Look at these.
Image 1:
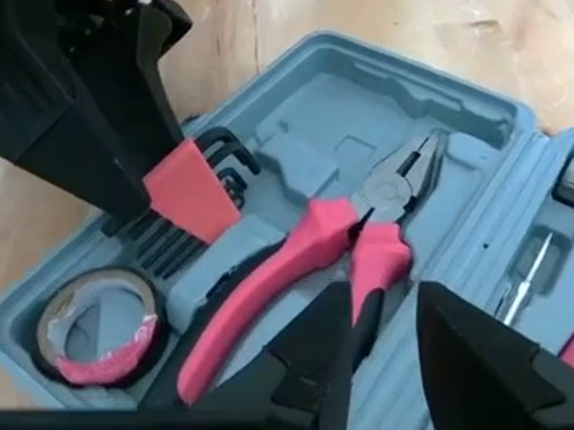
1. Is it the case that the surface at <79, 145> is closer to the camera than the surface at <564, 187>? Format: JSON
{"answer": true}
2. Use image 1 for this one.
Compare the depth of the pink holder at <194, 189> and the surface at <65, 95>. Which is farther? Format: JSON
{"answer": "pink holder at <194, 189>"}
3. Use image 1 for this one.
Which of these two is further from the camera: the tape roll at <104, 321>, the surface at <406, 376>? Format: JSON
{"answer": "tape roll at <104, 321>"}
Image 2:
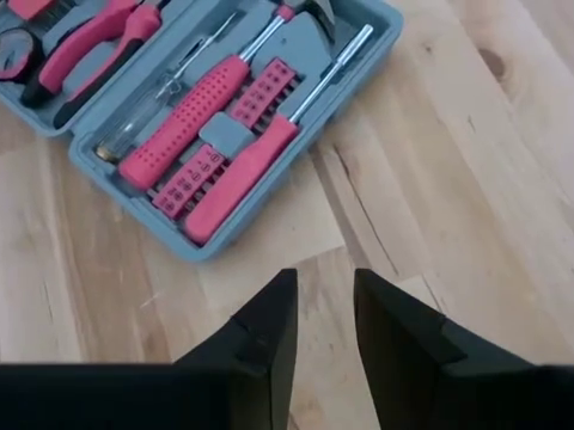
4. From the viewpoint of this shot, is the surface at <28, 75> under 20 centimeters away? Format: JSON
{"answer": false}
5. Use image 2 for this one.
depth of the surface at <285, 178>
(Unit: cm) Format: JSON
{"answer_cm": 24.6}
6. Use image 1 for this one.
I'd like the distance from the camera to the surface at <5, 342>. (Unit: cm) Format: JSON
{"answer_cm": 18.4}
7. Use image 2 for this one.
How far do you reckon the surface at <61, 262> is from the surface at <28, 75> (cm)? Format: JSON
{"answer_cm": 13.6}
